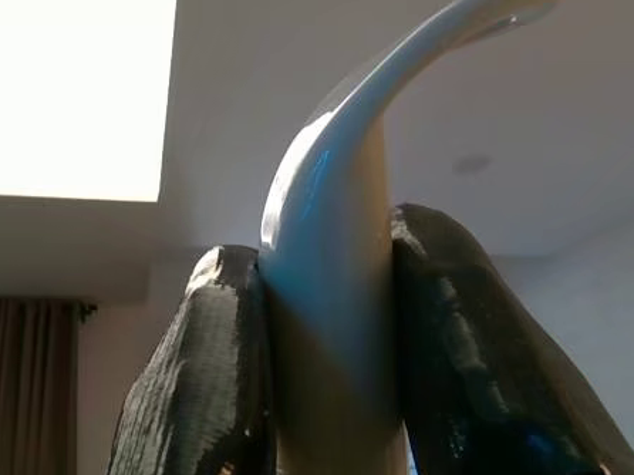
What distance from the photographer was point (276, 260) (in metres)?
0.079

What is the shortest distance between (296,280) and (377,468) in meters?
0.031

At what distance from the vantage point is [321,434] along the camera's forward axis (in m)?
0.081

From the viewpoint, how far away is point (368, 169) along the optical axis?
0.260ft

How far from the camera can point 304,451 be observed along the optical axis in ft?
0.263

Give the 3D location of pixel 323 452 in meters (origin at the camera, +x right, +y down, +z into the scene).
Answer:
(0.001, 0.031, 0.081)

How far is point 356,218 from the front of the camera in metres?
0.079

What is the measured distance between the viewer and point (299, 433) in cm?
8.0

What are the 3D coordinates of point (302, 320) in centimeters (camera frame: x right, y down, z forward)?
(-0.2, 1.2, 7.9)

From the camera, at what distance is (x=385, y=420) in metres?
0.083

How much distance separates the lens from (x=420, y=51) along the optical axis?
0.080m

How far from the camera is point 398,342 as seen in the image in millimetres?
81

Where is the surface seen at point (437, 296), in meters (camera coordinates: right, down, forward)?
(0.015, 0.007, 0.071)

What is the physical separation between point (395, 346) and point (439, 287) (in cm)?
1.4
